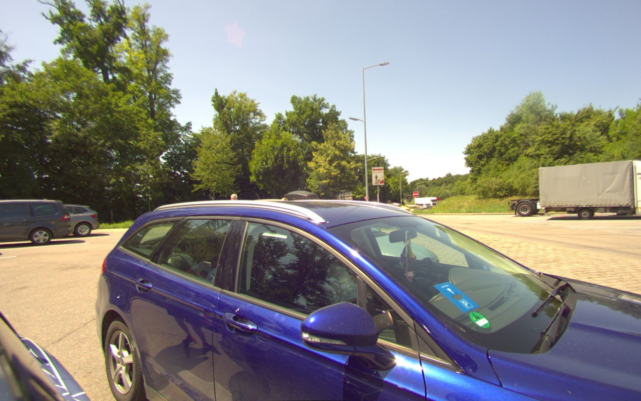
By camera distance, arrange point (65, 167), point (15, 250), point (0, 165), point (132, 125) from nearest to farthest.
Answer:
1. point (15, 250)
2. point (0, 165)
3. point (65, 167)
4. point (132, 125)

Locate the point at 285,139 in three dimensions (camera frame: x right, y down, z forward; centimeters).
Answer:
(-329, -638, 3656)

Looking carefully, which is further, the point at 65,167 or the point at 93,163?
the point at 93,163

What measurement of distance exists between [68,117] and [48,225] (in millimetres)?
16665

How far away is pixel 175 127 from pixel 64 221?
106ft

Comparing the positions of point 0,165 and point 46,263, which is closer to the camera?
point 46,263

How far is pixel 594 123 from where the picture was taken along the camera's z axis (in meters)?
35.6

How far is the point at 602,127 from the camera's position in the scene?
125 ft

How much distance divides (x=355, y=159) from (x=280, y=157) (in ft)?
39.5

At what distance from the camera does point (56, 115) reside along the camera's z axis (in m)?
26.3

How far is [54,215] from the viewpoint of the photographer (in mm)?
12995

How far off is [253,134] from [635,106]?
150ft

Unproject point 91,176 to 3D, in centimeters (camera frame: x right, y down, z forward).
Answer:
(-1592, -160, 2369)

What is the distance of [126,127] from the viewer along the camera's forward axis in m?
28.2

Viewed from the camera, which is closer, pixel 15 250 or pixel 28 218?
pixel 15 250

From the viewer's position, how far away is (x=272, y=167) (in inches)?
1358

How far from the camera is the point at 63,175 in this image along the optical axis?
26.2m

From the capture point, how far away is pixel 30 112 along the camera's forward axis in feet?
82.4

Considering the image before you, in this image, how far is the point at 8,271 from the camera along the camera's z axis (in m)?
7.72

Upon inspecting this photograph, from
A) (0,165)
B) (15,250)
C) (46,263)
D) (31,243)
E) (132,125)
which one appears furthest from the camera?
(132,125)

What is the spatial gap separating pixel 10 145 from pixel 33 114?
3.63 meters

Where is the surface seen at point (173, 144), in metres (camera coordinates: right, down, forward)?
(-17.03, -6.43, 40.02)

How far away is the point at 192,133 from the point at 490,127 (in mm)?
42886
